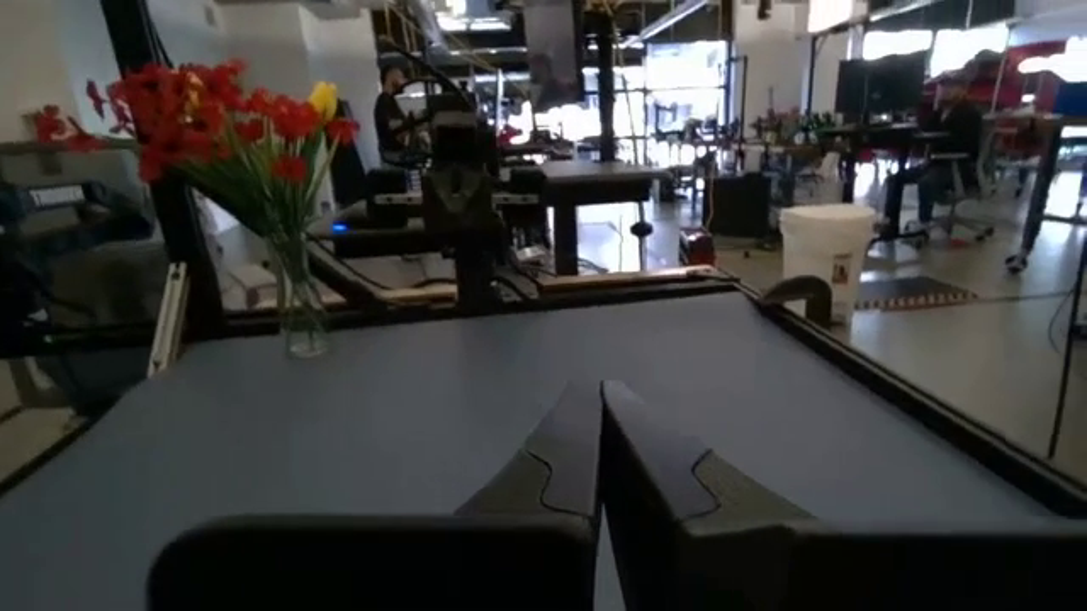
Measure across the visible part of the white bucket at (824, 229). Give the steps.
Real size: about 40.9 cm
Edge pixels: (783, 247), (862, 267)
Size in pixels = sqrt((862 - 783)^2 + (267 - 247)^2) = 81 px
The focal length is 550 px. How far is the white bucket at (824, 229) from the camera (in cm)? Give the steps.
Distance = focal length * real size / size in pixels = 550 * 40.9 / 81 = 277.7 cm
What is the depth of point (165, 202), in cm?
66.5
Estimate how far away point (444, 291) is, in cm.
87.0
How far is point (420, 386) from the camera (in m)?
0.56
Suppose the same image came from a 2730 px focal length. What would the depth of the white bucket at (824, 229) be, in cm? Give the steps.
Distance = focal length * real size / size in pixels = 2730 * 40.9 / 81 = 1378.5 cm
